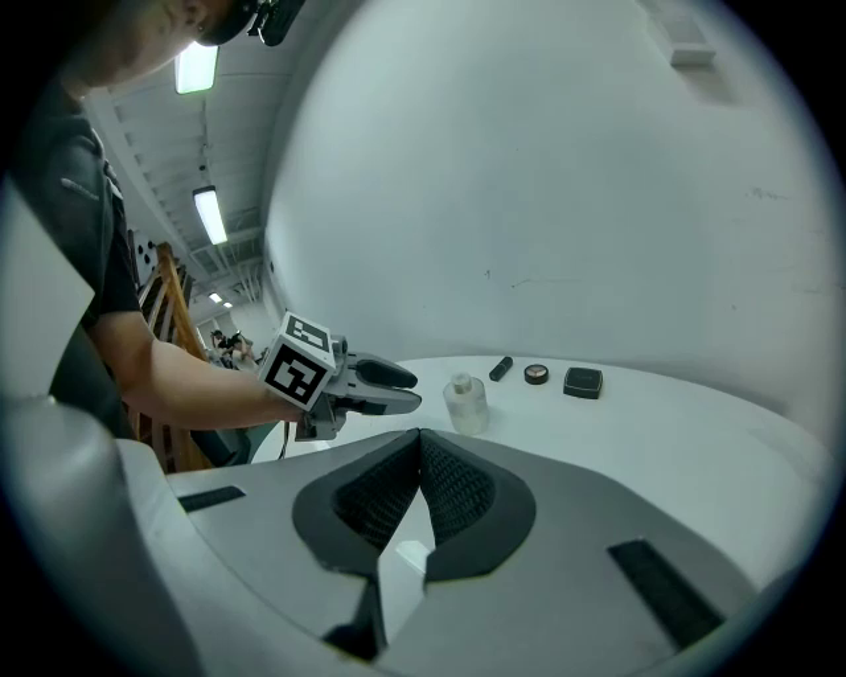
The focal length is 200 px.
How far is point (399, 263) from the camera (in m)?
0.633
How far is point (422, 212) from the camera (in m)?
0.489
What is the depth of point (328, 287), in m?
1.137
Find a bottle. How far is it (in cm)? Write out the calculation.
Position in the image: (464, 401)
Edge pixels: (446, 408), (486, 401)
Size in pixels = sqrt((486 - 446)^2 + (408 - 401)^2) = 41 px
Actual size ≈ 6.3 cm
Depth = focal length * actual size / size in pixels = 200 * 6.3 / 41 = 30.7 cm
